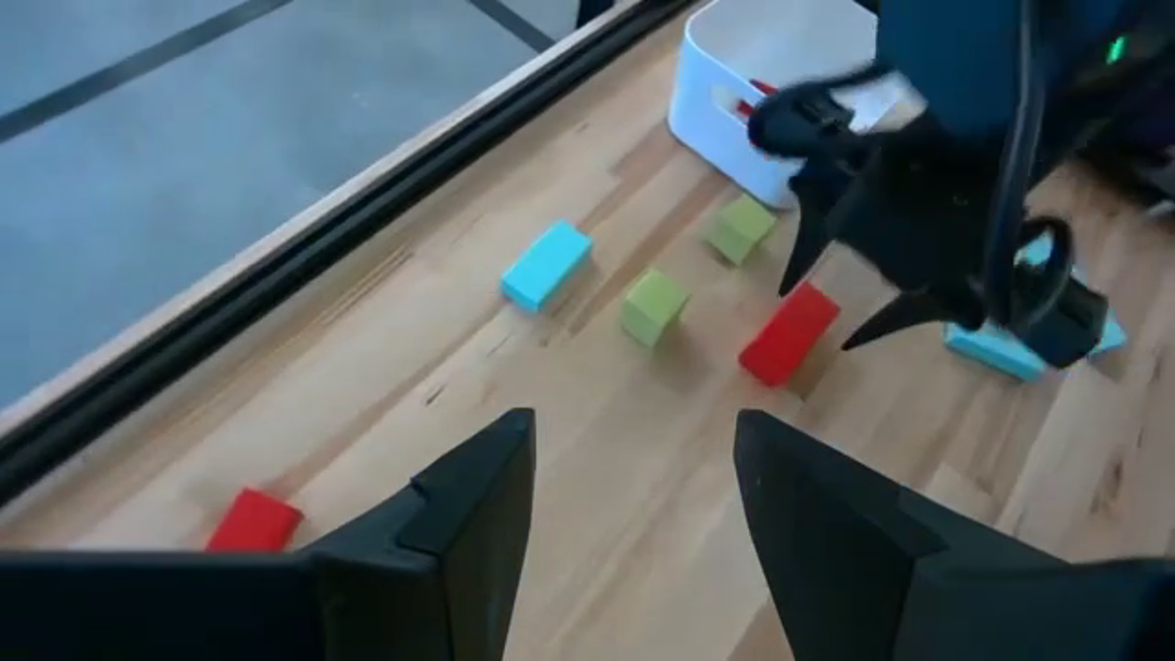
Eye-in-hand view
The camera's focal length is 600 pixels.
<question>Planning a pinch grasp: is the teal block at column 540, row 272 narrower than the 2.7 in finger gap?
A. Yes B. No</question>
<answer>A. Yes</answer>
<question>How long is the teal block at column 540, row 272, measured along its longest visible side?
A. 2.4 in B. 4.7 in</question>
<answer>A. 2.4 in</answer>
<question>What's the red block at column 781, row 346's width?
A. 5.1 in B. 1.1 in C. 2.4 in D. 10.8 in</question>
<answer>B. 1.1 in</answer>
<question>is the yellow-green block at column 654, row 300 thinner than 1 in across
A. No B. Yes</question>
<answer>A. No</answer>
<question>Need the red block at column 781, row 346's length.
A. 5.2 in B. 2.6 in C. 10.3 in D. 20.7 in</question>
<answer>B. 2.6 in</answer>
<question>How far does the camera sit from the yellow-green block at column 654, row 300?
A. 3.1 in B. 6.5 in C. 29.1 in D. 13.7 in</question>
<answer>D. 13.7 in</answer>
